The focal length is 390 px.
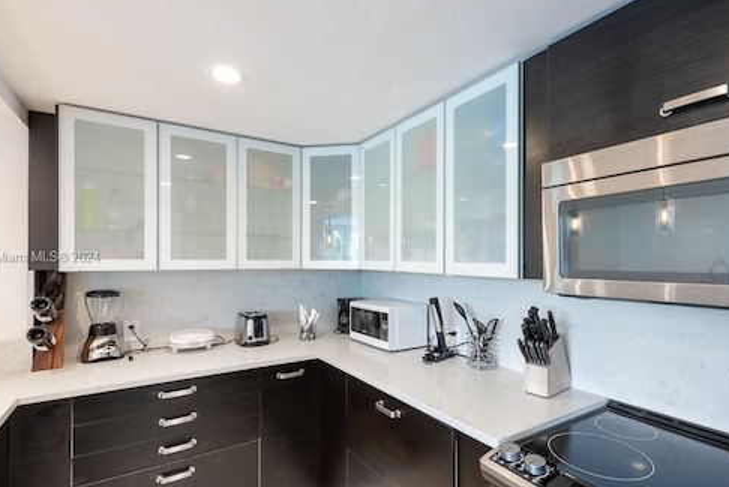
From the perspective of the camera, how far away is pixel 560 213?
121cm

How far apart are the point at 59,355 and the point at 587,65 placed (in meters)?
2.63

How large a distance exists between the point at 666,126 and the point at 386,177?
1492 millimetres

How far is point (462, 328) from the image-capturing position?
2141mm

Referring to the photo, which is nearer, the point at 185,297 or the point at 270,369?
the point at 270,369

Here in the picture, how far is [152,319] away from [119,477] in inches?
34.9

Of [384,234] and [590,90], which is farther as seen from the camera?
[384,234]

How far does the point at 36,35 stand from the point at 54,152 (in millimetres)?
796

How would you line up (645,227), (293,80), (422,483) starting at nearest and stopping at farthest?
(645,227), (422,483), (293,80)

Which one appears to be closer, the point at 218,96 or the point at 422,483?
the point at 422,483

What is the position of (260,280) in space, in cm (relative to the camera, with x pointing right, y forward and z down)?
(-71, 275, 27)

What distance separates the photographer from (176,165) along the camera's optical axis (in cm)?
225

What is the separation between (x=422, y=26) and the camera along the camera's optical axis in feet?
4.27

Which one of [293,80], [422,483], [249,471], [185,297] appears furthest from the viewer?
[185,297]

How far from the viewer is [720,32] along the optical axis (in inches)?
34.7

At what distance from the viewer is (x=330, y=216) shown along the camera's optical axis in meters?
2.63

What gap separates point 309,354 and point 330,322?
792 millimetres

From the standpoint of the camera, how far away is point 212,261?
2326 millimetres

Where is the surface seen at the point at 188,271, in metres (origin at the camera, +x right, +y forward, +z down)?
(-1.10, 2.52, 0.19)

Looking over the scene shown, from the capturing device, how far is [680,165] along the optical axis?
3.03ft

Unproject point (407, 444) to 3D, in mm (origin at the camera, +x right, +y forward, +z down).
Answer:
(177, 1520, 811)

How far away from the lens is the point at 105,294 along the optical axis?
2.21 meters

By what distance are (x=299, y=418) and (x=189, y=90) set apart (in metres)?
1.76
